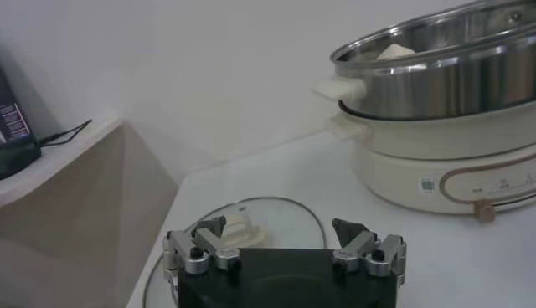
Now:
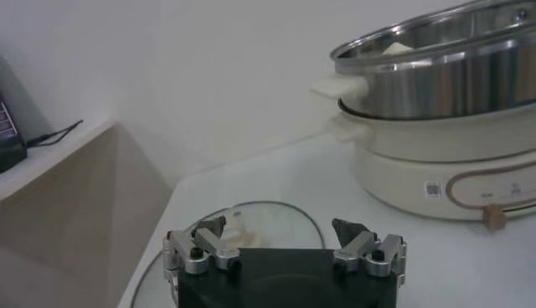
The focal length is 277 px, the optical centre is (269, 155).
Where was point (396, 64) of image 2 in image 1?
[393, 68]
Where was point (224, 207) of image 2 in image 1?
[230, 203]
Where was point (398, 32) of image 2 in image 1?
[395, 33]
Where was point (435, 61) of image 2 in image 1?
[430, 66]
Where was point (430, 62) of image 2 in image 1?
[425, 66]
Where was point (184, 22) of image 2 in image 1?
[189, 23]
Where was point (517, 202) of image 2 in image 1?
[506, 196]
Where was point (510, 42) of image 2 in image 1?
[499, 48]
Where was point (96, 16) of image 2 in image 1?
[104, 18]
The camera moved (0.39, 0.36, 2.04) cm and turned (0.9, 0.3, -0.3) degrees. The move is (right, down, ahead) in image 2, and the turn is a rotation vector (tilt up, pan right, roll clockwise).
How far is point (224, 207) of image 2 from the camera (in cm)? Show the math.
Same point in image 1: (230, 203)
Lens distortion: small
With the camera's turn undone = (230, 203) rotated by (-0.9, -0.3, 0.3) degrees = (228, 207)
Disparity in x = 228 − 224 = 4 px, too small to triangulate
Depth by eye ≈ 54.3 cm
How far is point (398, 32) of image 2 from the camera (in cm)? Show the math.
Same point in image 1: (395, 33)
Lens distortion: small
With the camera's turn undone = (395, 33) rotated by (-0.9, -0.3, 0.3) degrees = (393, 39)
Disparity in y = 39 − 32 = 7 px, too small to triangulate
Depth by eye ≈ 47.2 cm
